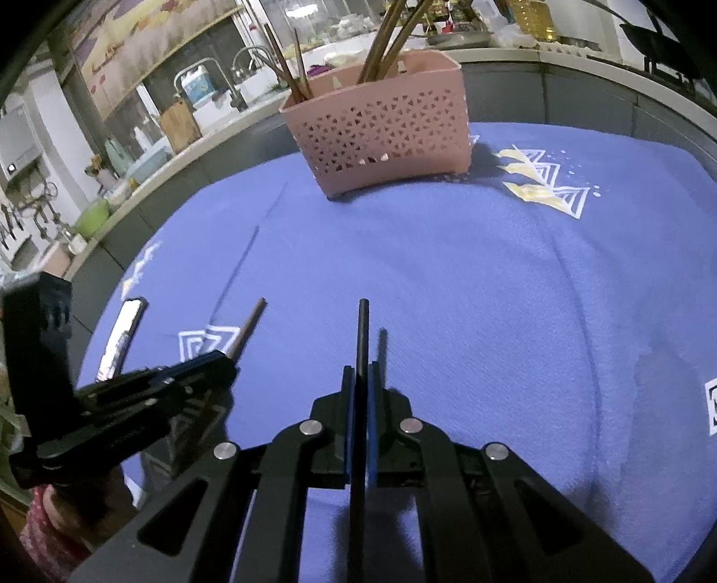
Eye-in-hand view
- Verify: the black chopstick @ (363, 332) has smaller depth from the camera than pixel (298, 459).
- Nope
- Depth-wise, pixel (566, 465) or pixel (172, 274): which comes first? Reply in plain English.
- Closer: pixel (566, 465)
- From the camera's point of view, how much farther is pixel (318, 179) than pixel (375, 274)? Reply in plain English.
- The gap is 0.063 m.
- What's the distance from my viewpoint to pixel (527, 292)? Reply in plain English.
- I'd estimate 0.140 m.
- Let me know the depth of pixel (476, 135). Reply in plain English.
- It's about 0.285 m away.
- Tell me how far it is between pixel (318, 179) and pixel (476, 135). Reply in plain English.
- I get 0.218 m.
